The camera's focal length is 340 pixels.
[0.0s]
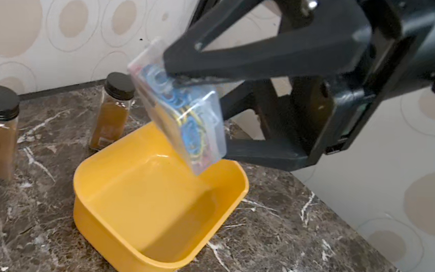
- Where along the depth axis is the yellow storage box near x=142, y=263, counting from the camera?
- around 328mm
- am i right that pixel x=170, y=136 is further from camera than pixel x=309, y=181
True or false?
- false
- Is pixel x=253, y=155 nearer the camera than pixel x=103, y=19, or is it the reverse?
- pixel x=253, y=155
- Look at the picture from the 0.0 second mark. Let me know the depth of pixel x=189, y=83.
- around 176mm
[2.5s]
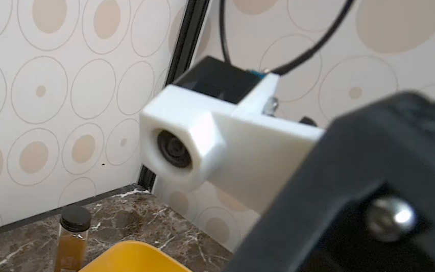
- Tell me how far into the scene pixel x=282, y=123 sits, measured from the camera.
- around 125mm
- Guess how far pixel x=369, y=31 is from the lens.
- around 641mm
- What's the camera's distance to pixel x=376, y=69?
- around 638mm
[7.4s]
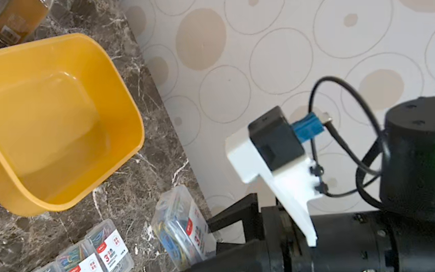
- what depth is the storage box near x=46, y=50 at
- around 393mm
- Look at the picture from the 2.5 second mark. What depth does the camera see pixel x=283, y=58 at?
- around 697mm
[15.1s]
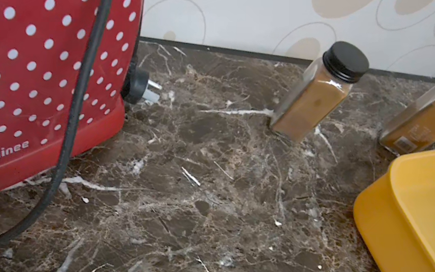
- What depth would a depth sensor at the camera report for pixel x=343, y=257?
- around 404mm
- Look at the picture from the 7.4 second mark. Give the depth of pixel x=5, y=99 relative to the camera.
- around 365mm
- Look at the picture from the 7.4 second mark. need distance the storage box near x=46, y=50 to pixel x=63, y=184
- around 153mm
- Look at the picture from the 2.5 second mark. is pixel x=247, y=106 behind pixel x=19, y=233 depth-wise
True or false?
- false
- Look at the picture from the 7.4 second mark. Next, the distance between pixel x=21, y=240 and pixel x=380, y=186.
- around 324mm
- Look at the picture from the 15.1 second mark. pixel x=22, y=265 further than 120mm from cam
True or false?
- true
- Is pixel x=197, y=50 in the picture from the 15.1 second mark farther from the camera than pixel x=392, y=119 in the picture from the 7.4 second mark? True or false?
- true
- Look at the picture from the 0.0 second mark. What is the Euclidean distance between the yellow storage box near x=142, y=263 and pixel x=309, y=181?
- around 510mm
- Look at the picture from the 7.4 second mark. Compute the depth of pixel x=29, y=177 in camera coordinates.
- around 354mm
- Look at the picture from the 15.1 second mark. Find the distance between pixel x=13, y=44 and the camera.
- around 181mm
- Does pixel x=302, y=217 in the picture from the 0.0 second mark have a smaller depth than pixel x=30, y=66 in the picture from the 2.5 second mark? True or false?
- false
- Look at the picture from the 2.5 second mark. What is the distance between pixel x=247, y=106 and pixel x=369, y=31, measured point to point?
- around 559mm
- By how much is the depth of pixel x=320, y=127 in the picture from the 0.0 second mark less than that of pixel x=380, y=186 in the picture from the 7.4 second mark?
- 64mm
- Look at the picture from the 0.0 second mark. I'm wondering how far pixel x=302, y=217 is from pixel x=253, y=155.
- around 429mm
